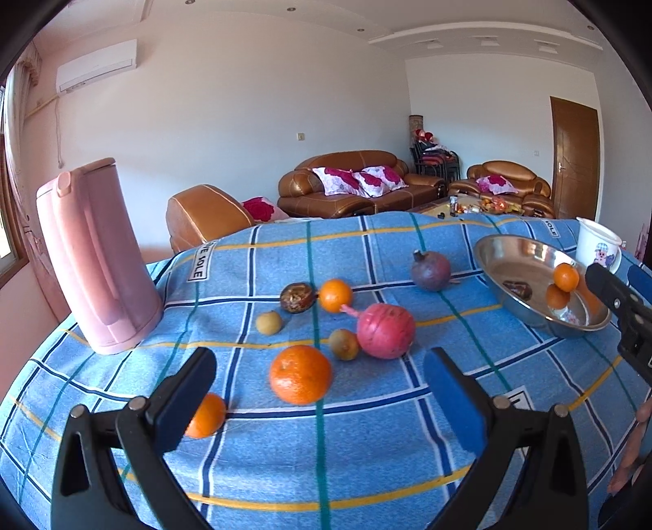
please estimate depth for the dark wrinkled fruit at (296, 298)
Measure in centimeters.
It's roughly 27.7 centimeters from the lens.
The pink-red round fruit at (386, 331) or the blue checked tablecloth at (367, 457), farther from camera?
The pink-red round fruit is further away.
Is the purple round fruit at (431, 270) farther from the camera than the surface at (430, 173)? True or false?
False
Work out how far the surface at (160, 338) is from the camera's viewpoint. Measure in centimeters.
About 25.0 centimeters.
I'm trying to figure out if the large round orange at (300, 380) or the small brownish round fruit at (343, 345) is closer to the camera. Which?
The large round orange is closer.
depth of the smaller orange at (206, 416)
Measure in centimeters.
I'd say 14.5 centimeters.
